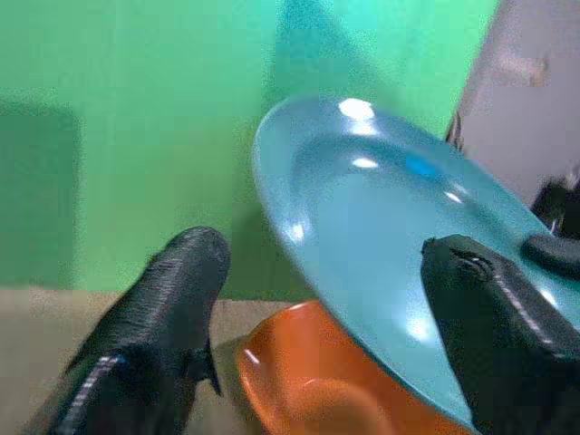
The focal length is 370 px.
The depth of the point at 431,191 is 25 cm.
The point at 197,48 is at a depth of 33 cm.
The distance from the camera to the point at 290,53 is 35 cm.
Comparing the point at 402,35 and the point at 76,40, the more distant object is the point at 402,35.
